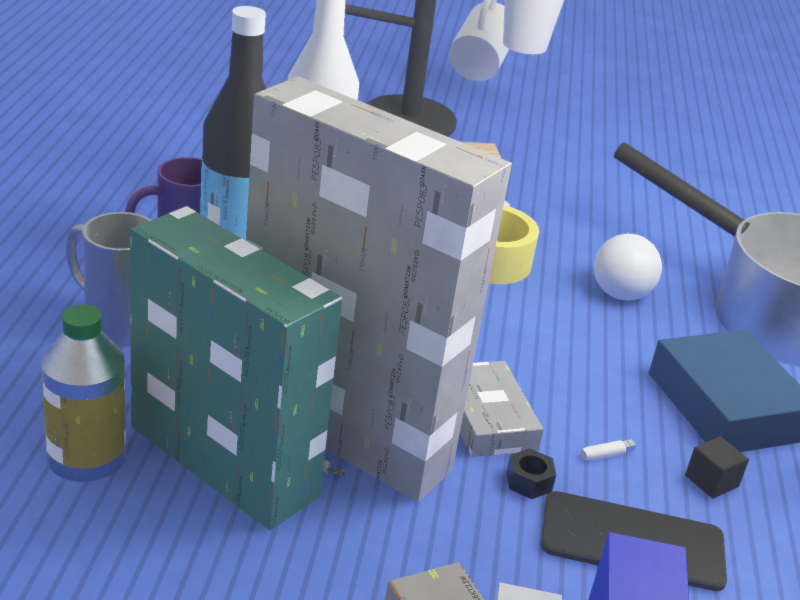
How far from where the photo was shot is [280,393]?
2.879 ft

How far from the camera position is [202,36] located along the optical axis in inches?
71.16

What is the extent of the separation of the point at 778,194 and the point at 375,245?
2.839 ft

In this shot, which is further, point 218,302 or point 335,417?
point 335,417

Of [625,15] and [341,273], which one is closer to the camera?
[341,273]

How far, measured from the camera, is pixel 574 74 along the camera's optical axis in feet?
6.114

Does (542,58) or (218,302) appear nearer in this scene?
(218,302)

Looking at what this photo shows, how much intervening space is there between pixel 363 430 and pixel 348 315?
0.109 metres

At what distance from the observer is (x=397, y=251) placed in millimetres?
903

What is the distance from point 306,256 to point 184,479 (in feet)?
0.709

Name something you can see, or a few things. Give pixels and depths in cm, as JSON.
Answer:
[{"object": "box", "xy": [231, 363], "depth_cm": 90.4}, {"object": "phone", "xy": [591, 522], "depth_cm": 99.7}]

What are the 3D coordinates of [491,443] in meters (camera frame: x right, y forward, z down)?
(0.082, 1.057, 0.129)

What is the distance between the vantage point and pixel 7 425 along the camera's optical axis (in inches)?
40.22

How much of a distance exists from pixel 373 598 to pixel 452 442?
0.538 feet

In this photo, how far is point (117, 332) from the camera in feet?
3.689

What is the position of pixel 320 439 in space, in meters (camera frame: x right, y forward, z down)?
(-0.064, 0.952, 0.112)

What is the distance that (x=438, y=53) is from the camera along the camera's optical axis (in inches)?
73.52

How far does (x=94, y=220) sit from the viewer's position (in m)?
1.114
